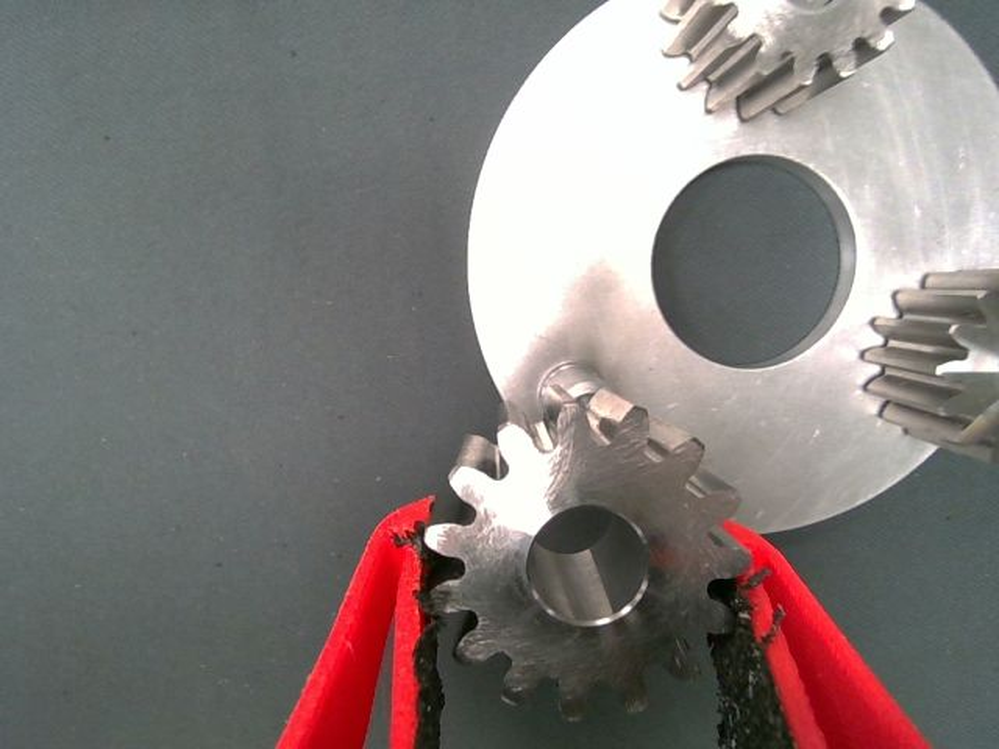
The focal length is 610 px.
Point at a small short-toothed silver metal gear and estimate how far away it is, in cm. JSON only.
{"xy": [564, 560], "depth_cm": 8.9}
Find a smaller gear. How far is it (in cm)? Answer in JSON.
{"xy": [938, 383], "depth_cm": 13.3}
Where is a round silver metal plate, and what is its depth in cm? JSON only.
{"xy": [601, 141], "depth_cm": 14.1}
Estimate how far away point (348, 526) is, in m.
0.163
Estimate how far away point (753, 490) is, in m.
0.158
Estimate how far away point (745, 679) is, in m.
0.074
